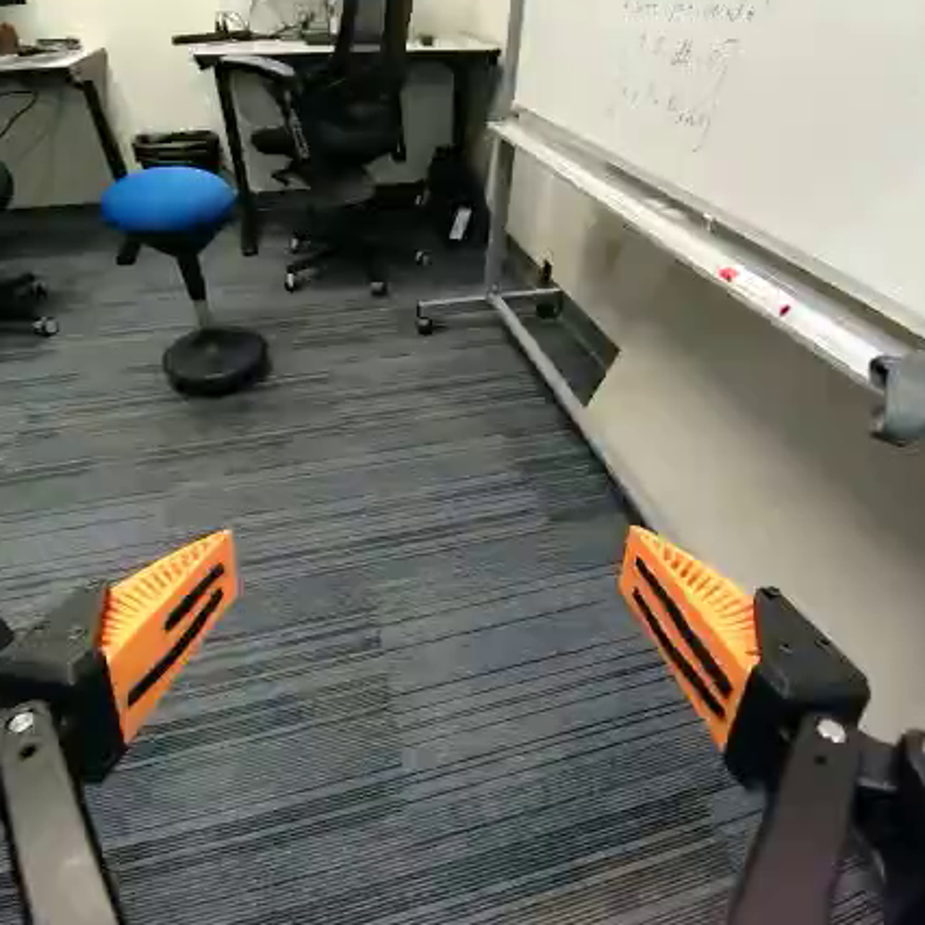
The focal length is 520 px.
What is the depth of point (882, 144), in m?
0.570
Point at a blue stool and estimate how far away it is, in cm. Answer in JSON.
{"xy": [168, 209], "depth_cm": 125.0}
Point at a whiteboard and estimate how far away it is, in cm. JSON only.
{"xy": [843, 66], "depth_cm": 59.8}
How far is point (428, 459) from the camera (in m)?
1.415
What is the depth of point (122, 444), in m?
1.452
